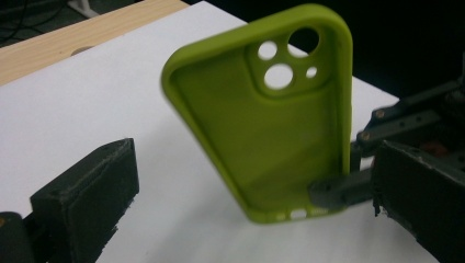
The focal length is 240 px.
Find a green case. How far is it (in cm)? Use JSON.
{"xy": [274, 119], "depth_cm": 12.6}
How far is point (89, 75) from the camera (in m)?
0.294
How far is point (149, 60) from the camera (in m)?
0.331
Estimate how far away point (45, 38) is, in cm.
35.2
